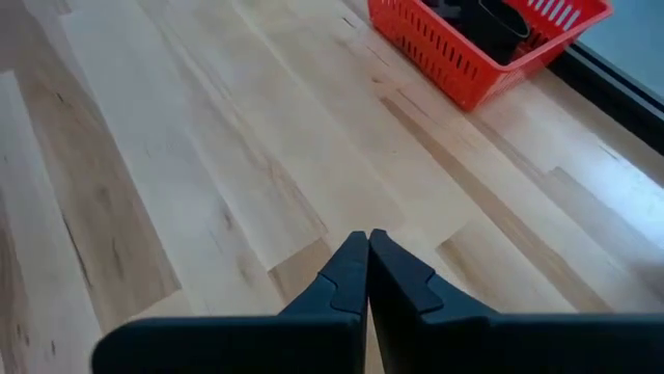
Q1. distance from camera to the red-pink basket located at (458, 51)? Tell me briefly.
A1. Roughly 220 millimetres.

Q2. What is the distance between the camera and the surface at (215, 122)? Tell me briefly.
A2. The depth is 243 millimetres.

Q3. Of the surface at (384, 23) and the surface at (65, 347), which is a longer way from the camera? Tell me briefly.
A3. The surface at (384, 23) is further.

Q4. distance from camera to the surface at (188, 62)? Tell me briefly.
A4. Around 269 millimetres.

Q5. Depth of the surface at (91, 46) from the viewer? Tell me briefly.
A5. It's about 274 millimetres away.

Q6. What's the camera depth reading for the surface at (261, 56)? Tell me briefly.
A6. Its depth is about 275 millimetres.

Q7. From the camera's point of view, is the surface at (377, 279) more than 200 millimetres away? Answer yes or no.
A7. no

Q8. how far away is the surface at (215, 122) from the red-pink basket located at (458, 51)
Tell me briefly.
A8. Somewhere around 174 millimetres.

